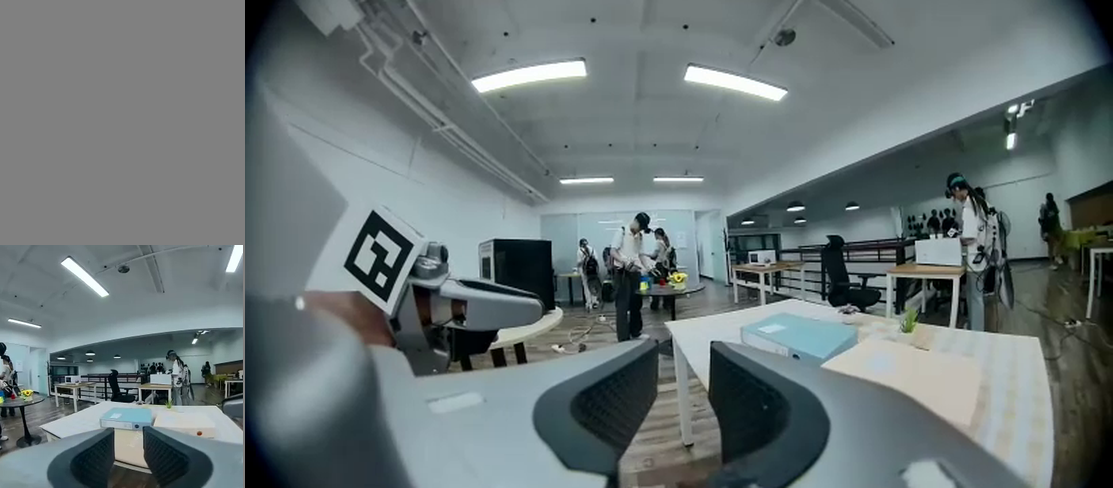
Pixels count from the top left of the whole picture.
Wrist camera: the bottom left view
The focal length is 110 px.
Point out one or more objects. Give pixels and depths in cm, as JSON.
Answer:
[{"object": "beige box", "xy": [188, 421], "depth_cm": 53.3}, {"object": "blue box", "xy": [127, 418], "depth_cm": 66.7}]

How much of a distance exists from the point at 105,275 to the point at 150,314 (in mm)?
1596

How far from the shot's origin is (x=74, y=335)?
436.8cm

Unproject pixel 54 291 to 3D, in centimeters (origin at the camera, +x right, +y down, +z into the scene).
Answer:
(-213.4, -240.3, 301.1)

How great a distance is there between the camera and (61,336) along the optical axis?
477.0cm

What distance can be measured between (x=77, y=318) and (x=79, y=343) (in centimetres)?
105.2

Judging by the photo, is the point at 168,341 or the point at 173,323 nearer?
the point at 173,323

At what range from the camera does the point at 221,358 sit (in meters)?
4.555

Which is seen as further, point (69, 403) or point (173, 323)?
point (69, 403)

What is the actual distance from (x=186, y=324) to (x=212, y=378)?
4271 mm

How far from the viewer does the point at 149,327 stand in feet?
9.969

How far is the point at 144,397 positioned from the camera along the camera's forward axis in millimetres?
3417

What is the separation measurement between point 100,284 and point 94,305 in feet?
7.006

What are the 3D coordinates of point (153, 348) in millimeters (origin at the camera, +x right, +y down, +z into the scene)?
(1512, -872, 5287)

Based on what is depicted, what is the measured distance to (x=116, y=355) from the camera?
550.5cm

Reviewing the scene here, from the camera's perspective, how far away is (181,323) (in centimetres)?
265.3

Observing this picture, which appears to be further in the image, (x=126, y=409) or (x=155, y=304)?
(x=155, y=304)

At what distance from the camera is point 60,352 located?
4882 millimetres
